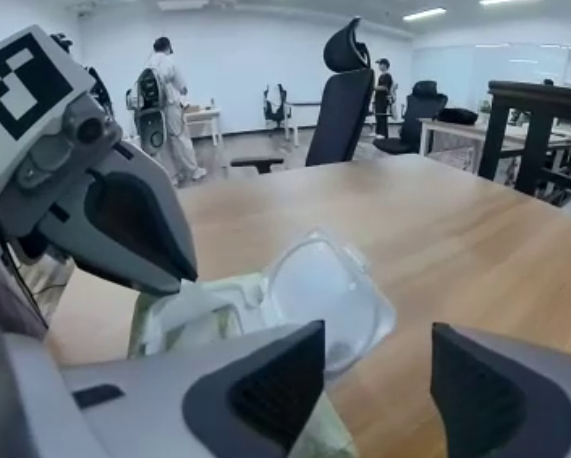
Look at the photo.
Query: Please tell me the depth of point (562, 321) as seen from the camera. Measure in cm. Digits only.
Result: 12.8
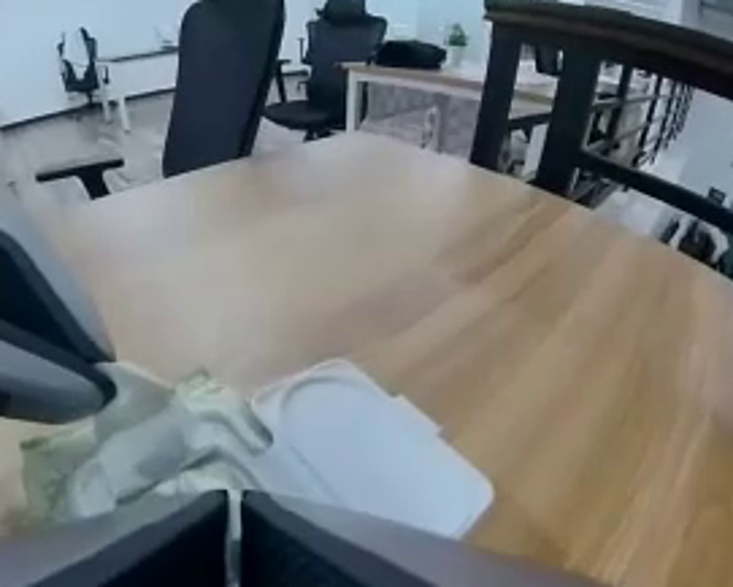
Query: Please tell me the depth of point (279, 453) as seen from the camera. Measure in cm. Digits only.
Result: 14.3
